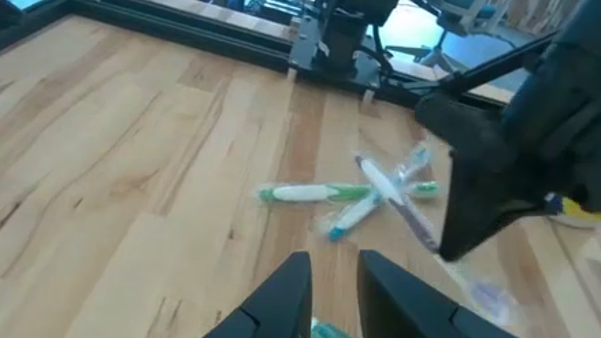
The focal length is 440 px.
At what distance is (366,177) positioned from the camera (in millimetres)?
454

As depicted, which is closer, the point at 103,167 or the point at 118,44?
the point at 103,167

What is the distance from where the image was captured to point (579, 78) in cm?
25.5

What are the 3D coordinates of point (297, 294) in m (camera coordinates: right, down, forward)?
(-0.001, 0.022, 0.078)

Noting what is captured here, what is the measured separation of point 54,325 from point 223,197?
0.161 metres

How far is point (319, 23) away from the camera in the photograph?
0.601m

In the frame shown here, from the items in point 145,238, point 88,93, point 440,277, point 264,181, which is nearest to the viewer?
point 145,238

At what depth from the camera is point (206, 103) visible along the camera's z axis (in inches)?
19.34

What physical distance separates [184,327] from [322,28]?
441mm

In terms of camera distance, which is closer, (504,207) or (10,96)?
(504,207)

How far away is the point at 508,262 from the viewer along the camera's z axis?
40.3 cm

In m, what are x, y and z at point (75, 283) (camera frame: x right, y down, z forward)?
(-0.142, 0.073, 0.276)

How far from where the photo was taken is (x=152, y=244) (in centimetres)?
31.7

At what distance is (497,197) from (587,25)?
0.367ft

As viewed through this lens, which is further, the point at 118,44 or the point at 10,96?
the point at 118,44

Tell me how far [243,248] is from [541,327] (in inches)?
9.61

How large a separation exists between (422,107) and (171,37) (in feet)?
1.437

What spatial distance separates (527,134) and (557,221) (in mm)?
258

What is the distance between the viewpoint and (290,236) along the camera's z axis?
0.360 meters

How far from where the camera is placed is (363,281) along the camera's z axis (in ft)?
0.315

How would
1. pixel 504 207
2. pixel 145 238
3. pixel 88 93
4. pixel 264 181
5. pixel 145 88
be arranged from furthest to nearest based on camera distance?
pixel 145 88 > pixel 88 93 > pixel 264 181 > pixel 145 238 > pixel 504 207

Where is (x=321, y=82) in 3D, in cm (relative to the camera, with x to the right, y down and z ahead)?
(2.8, -11.6, 60.4)

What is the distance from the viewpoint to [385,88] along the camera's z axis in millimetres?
605
